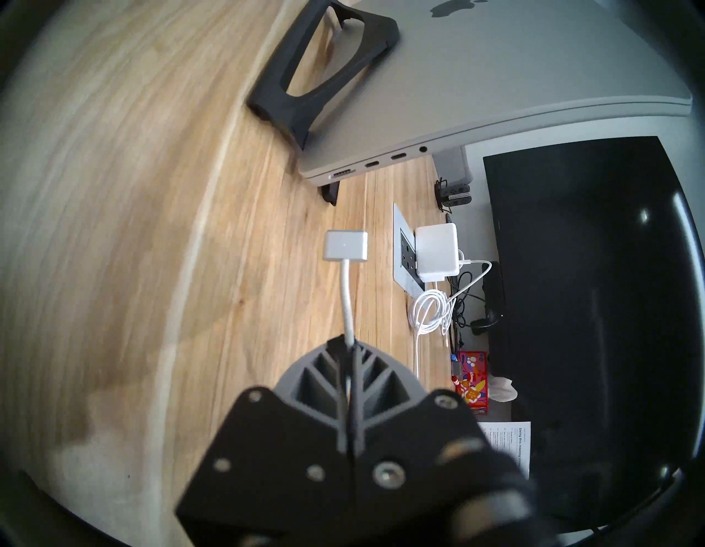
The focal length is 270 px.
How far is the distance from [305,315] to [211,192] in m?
0.09

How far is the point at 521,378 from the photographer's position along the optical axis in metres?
0.93

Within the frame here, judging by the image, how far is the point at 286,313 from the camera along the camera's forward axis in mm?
157

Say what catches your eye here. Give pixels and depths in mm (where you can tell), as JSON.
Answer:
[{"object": "charging cable", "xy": [346, 301]}, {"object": "upright MacBook", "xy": [476, 91], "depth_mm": 117}, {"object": "flat connector", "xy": [346, 246], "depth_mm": 114}]

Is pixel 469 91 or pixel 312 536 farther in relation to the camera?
pixel 469 91

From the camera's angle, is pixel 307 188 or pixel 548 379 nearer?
pixel 307 188

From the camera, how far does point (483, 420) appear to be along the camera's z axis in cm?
98.5

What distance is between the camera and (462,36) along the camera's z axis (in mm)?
144

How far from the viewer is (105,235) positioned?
0.251ft

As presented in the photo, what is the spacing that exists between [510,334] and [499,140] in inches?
40.34

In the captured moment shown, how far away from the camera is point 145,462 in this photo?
7.7 cm

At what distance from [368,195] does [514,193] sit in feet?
3.65

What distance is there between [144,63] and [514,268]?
1.22 metres

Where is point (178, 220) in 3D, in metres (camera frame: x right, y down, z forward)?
(-0.069, -0.021, 0.102)

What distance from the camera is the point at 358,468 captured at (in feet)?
0.18

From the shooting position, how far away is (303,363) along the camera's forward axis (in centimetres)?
9.6

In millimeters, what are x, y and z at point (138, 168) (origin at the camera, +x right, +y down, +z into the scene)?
(-78, -38, 87)

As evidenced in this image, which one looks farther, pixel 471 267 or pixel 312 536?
pixel 471 267
